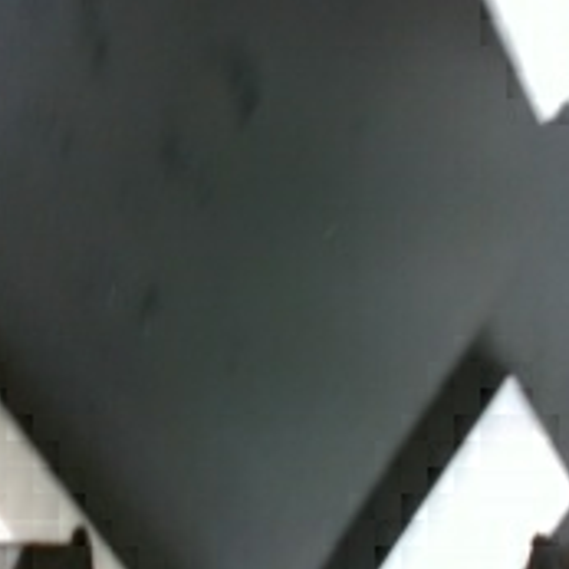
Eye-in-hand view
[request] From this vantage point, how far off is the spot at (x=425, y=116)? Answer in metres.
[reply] 0.201 m
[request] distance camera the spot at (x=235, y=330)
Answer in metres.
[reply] 0.216 m
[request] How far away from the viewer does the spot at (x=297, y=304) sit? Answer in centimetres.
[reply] 21.4 cm
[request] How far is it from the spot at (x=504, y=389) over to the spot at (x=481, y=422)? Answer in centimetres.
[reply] 1.2 cm
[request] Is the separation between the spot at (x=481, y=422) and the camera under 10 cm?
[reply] no
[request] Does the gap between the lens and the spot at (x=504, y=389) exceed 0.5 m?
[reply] no
